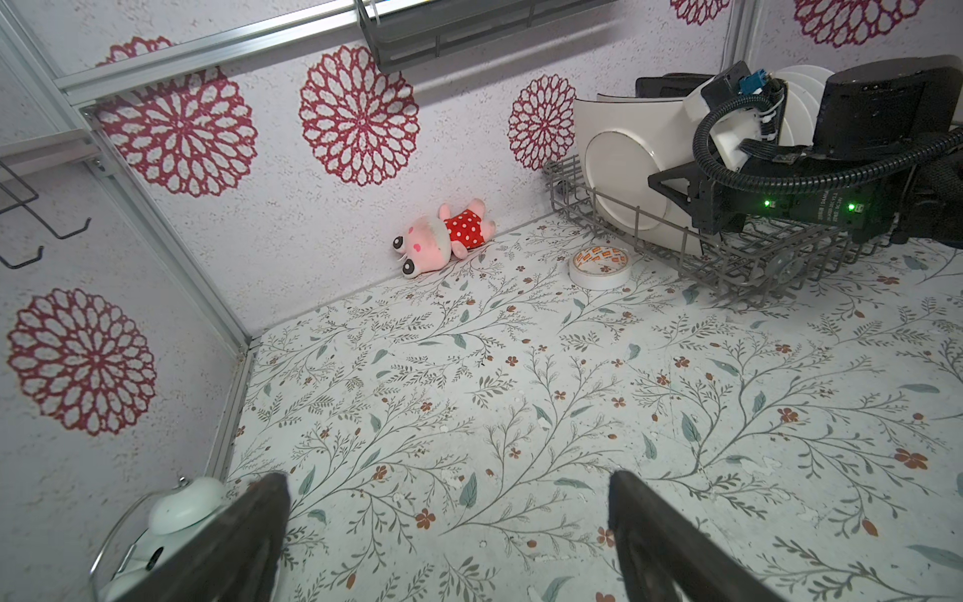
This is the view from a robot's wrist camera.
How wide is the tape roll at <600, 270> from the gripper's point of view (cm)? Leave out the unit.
9.0

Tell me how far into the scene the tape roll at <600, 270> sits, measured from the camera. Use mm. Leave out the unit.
533

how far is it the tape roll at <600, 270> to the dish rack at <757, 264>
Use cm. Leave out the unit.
20.9

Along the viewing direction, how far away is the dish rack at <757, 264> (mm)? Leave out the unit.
478

